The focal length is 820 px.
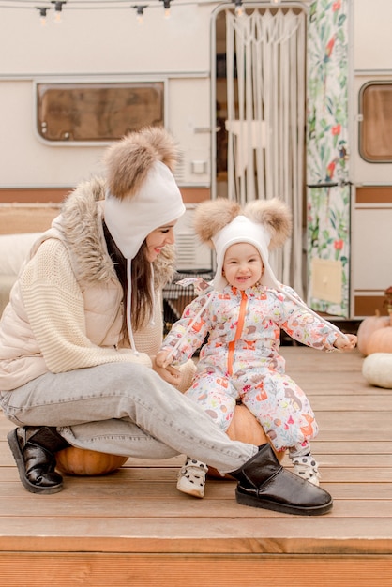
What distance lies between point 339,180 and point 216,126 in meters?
1.26

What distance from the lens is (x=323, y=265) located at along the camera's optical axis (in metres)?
6.25

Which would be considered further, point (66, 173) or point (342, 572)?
point (66, 173)

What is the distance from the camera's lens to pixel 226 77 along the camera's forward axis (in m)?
6.80

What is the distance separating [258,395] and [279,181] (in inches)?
157

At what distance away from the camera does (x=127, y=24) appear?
20.5 ft

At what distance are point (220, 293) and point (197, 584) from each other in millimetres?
1152

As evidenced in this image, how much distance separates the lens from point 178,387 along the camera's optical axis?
10.8 feet

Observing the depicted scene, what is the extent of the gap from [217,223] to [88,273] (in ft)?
1.99

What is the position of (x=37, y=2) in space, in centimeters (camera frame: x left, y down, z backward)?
(120, -219, -620)

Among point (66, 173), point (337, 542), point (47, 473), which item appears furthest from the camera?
point (66, 173)

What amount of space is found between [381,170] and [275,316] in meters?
3.58

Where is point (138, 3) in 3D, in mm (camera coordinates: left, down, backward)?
(435, -2188, -6199)

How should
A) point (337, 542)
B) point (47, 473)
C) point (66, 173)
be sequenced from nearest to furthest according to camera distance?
point (337, 542)
point (47, 473)
point (66, 173)

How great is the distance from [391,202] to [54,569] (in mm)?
4646

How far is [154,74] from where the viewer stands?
6227mm

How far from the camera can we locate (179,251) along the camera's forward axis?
6.31 m

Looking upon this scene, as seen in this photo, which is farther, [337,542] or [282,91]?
[282,91]

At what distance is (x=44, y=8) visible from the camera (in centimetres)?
612

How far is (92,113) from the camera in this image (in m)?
6.27

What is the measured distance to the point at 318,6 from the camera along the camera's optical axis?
6.02 metres

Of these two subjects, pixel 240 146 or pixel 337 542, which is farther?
pixel 240 146

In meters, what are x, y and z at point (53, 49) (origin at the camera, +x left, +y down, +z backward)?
(1.08, -1.86, -6.25)
